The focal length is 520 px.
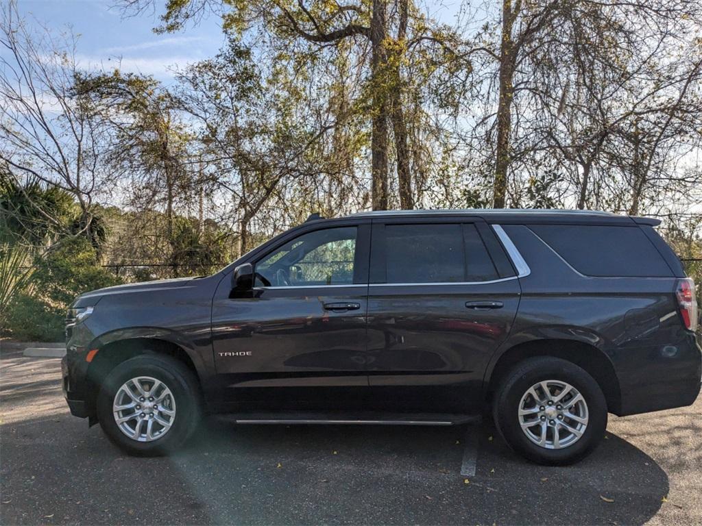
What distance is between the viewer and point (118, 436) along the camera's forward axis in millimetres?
4094

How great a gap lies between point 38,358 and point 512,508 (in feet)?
24.5

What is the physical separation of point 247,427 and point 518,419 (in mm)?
2452

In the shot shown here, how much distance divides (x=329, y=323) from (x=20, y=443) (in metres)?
2.93

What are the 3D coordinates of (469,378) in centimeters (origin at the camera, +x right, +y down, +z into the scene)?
(91, 88, 396)

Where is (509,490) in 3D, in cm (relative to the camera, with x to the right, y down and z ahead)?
(109, 156, 356)

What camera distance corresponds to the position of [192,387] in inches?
162

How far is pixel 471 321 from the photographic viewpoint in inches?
154

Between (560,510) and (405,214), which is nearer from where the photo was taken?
(560,510)

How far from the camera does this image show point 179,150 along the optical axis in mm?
10500

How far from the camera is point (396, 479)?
374 centimetres

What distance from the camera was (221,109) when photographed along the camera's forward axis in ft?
33.5

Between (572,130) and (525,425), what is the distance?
21.6 ft

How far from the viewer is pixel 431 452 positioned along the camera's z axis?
4258 millimetres

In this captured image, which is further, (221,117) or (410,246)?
(221,117)

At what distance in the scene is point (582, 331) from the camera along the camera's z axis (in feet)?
12.8

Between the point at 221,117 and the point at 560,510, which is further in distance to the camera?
the point at 221,117

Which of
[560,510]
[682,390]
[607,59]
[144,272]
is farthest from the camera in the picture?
[144,272]

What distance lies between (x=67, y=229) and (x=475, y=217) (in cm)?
1029

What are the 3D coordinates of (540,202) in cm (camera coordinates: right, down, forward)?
(329, -105, 905)

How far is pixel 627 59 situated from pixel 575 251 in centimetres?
638

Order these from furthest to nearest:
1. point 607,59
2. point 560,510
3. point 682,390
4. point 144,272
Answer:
point 144,272, point 607,59, point 682,390, point 560,510

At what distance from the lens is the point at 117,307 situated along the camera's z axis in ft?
13.6
